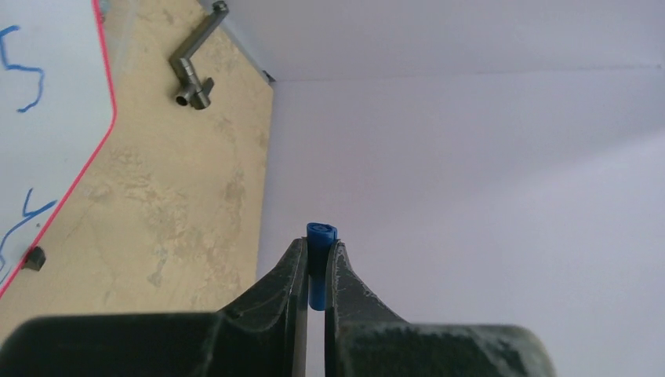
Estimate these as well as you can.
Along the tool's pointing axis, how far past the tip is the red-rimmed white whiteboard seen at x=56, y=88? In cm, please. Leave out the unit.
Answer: 14.6
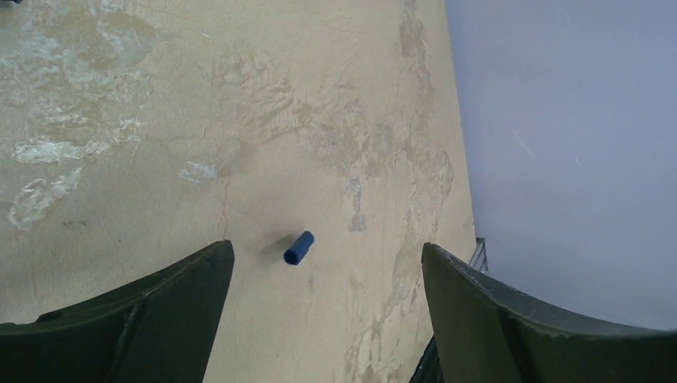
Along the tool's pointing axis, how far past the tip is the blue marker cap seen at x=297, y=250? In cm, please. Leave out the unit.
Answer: 4.9
